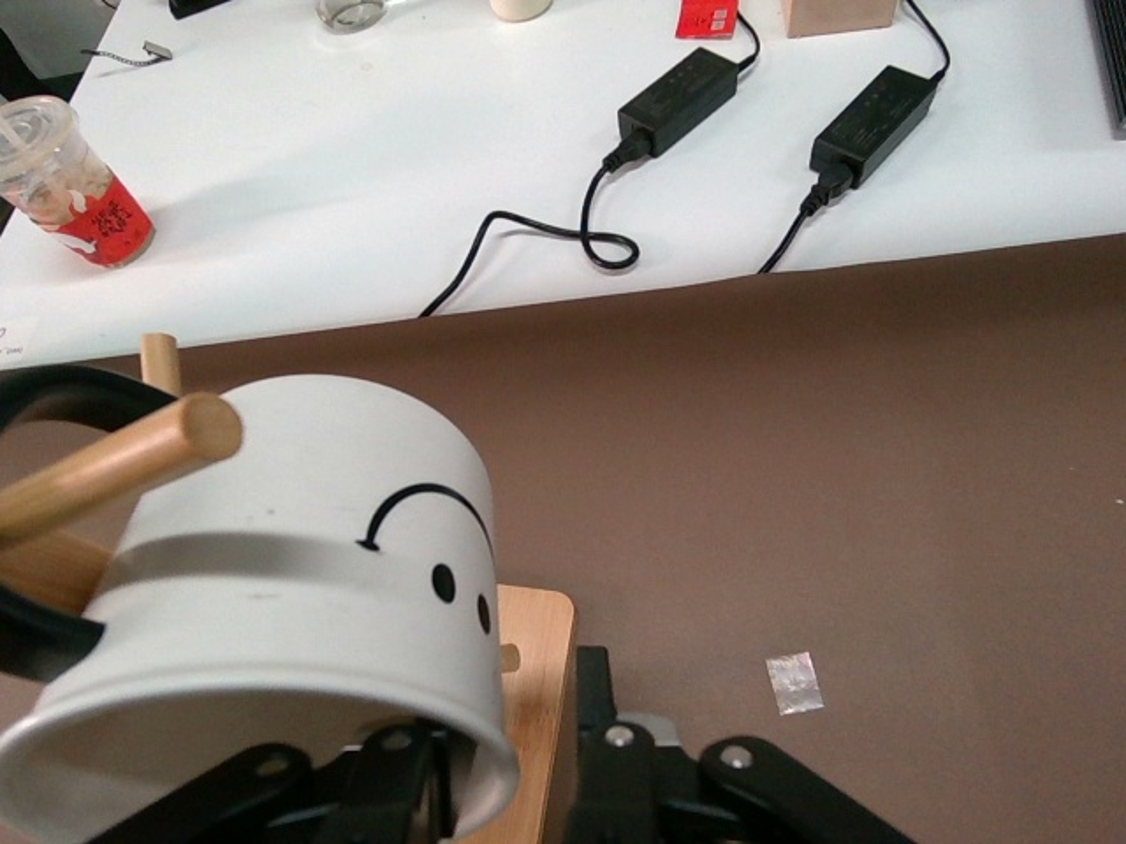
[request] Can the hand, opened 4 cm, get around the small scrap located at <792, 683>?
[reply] Yes
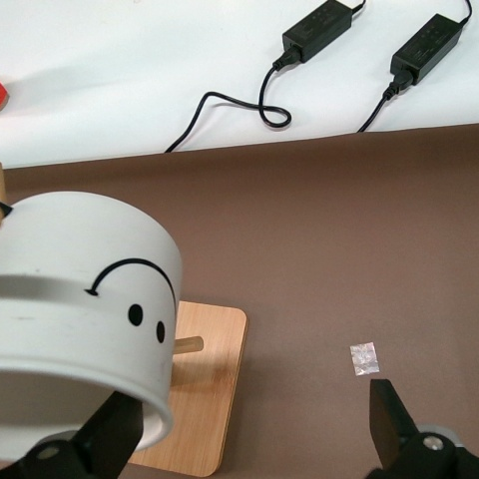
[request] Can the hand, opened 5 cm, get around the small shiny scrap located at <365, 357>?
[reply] Yes
